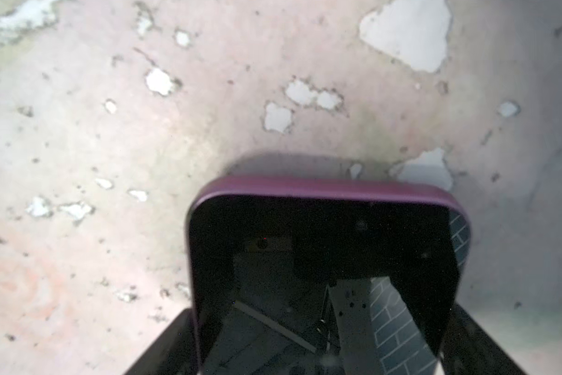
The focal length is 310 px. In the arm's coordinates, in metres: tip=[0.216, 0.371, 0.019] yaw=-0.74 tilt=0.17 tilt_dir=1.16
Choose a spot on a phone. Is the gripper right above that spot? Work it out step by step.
Phone: pixel (327, 265)
Where the gripper would land: (311, 322)
Offset right in the image ≈ 0.004 m
Offset up in the image ≈ 0.022 m
Image right, in the arm's axes = (cos(yaw), sin(yaw)) = (cos(-0.74), sin(-0.74)) = (0.738, -0.674)
Image up, in the arm's axes = (-sin(yaw), cos(yaw)) = (0.674, 0.738)
Move = offset right × image right + offset up × image up = 0.004 × (0.738, -0.674) + 0.022 × (0.674, 0.738) = (0.018, 0.014) m
Target = tip + move = (0.216, 0.371) + (0.018, 0.014) = (0.234, 0.385) m
Length of the move = √(0.018² + 0.014²) = 0.023 m
Lined up (within 0.02 m)? 0.023 ≥ 0.02, so no
